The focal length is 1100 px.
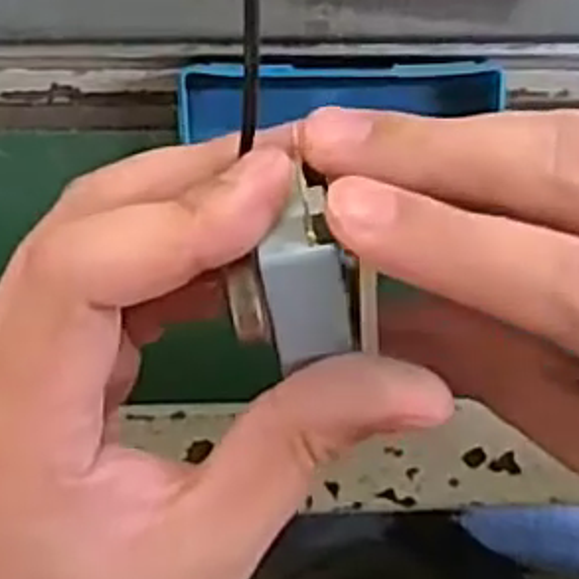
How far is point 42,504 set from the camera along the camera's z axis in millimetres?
201

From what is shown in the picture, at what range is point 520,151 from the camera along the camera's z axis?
7.76 inches

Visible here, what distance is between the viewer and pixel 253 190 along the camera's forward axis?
19.4cm

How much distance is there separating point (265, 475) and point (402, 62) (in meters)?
0.208

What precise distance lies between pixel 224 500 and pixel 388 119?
0.078 m

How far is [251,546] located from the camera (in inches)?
8.59

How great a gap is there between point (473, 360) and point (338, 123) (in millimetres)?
58

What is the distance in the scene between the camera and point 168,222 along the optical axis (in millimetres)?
193

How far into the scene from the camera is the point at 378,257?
19.4 centimetres

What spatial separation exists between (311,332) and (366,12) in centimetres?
19.2

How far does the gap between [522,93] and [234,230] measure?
24.4cm

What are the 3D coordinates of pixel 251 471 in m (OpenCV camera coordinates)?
(-0.007, 0.034, 0.214)

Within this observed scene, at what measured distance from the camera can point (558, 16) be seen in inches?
15.14

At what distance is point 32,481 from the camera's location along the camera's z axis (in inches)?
7.82

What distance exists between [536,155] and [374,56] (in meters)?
0.193

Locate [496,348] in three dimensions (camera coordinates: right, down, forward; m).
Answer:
(0.042, 0.012, 0.229)

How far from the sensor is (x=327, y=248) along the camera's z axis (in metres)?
0.198

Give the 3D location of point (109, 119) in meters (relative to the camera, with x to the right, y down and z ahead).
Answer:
(-0.066, -0.063, 0.401)
